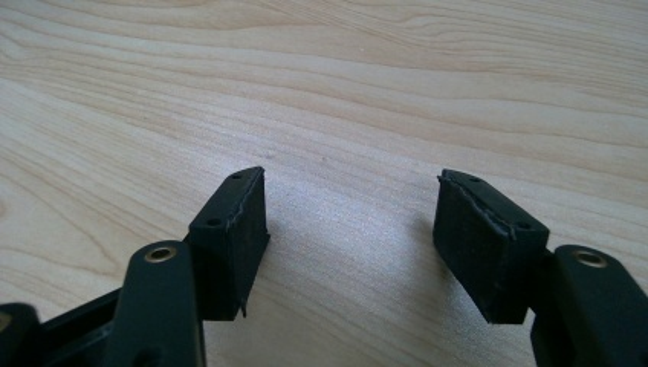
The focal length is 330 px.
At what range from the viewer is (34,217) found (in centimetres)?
11.0

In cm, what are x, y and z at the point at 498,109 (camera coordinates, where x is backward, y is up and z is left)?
(-13.4, 3.0, -7.1)

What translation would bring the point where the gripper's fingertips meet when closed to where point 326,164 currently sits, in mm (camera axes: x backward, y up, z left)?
(-9, 13, 8)

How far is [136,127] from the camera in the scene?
129 mm

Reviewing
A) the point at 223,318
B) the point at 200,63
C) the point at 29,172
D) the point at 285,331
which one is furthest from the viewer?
the point at 200,63

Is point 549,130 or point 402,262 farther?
point 549,130

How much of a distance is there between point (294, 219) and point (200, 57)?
9.1cm

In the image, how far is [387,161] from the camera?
0.122 meters

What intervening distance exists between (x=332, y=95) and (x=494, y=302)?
0.097m

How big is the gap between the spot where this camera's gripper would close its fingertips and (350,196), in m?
0.003

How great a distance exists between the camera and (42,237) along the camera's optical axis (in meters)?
0.107

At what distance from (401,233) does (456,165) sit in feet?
0.114

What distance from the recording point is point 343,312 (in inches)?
3.78

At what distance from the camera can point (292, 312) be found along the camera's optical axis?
0.096 m

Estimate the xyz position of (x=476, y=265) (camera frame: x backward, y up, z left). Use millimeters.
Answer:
(-74, -18, -34)

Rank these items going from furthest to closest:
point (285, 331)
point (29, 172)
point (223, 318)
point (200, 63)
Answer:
point (200, 63)
point (29, 172)
point (285, 331)
point (223, 318)

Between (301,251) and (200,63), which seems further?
(200,63)

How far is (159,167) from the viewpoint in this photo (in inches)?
4.73

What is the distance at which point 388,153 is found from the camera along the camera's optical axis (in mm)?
123

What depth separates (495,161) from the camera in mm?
122

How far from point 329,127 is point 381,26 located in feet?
0.220

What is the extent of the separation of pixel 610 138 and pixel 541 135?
2.6 centimetres

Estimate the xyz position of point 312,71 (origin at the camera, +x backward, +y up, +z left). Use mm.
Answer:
(-144, 49, 5)

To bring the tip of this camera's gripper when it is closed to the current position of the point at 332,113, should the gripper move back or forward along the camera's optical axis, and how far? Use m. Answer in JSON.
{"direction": "forward", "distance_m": 0.020}

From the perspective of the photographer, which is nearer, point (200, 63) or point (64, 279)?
point (64, 279)

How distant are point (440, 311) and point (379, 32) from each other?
0.125m

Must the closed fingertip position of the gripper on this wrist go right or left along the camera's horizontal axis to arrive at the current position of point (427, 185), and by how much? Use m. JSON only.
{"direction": "right", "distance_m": 0.028}
